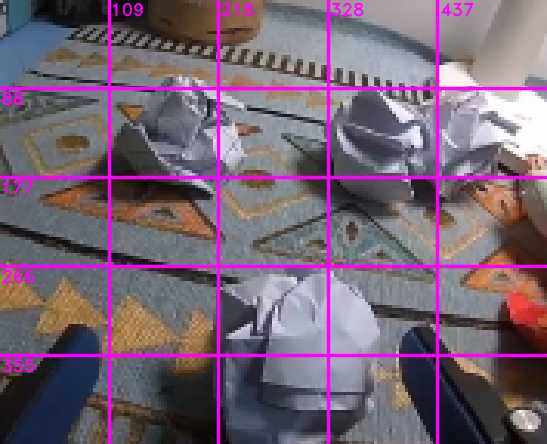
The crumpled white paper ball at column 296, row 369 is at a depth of 103 millimetres.
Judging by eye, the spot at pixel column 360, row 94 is 208 millimetres from the camera.
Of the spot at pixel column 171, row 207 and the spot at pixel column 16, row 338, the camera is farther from the spot at pixel column 171, row 207.
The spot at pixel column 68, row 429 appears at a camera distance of 85 millimetres.
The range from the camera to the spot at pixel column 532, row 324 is 153 millimetres.
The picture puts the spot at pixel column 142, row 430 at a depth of 123 millimetres.
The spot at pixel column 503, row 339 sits 175 millimetres from the camera.
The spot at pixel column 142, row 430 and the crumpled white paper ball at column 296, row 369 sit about 60 millimetres from each other.
